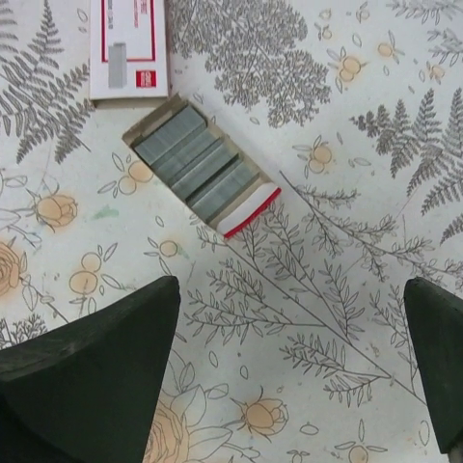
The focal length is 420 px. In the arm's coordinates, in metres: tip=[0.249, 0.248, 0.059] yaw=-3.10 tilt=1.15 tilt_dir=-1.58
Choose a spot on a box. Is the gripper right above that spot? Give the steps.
Box: at (128, 50)
Going straight down, the gripper lands at: (280, 304)
Gap right in the image ~ -0.081 m
Gap up in the image ~ 0.127 m
Image right, in the arm's axes = (cos(yaw), sin(yaw)) = (cos(-3.10), sin(-3.10)) = (-0.999, -0.042)
Image up, in the arm's axes = (-sin(yaw), cos(yaw)) = (0.042, -0.999)
Move = gap right * image right + gap up * image up = -0.081 * (-0.999, -0.042) + 0.127 * (0.042, -0.999) = (0.086, -0.123) m
New position = tip + move = (0.249, 0.248) + (0.086, -0.123) = (0.335, 0.125) m
Length of the move = sqrt(0.086**2 + (-0.123)**2) = 0.150 m
Lined up (within 0.02 m)? 0.150 >= 0.02, so no
